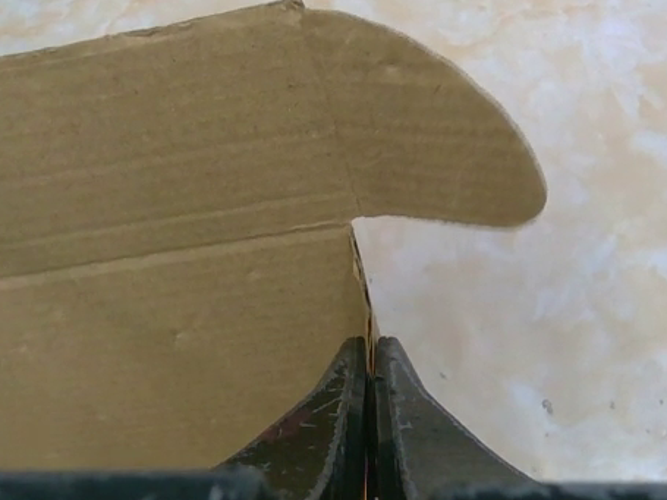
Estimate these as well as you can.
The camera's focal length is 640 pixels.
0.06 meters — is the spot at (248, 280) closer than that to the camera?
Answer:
no
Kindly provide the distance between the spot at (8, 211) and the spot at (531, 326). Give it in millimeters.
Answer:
202 millimeters
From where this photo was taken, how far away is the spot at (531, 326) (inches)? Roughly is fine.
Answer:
10 inches
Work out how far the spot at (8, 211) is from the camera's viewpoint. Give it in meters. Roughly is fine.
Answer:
0.14 meters
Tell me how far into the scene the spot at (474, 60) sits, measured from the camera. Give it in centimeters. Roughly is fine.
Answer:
33 centimeters
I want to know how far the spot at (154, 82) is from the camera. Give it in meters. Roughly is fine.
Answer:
0.12 meters
